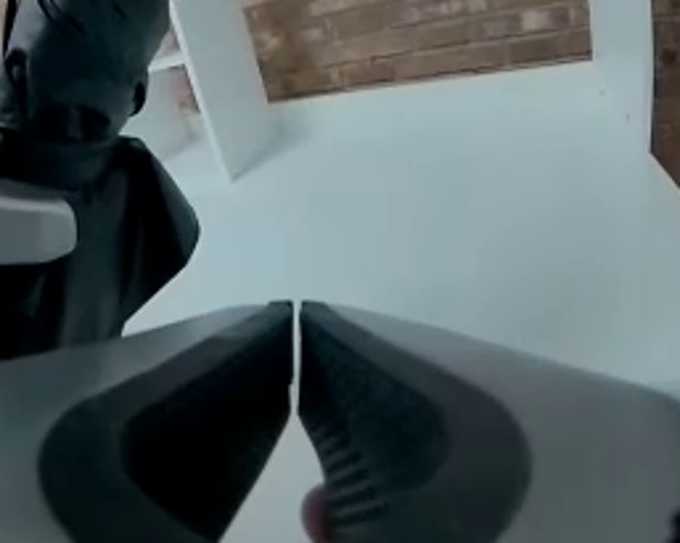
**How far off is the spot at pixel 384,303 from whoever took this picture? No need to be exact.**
Approximately 0.45 m.

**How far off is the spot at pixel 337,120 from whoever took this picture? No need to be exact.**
Approximately 0.85 m.

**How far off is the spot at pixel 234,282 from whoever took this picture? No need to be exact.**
Approximately 0.53 m.

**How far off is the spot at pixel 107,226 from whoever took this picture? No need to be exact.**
Approximately 0.17 m.

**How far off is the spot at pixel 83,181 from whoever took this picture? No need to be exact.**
Approximately 0.15 m.

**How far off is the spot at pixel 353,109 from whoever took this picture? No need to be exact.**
Approximately 0.83 m.

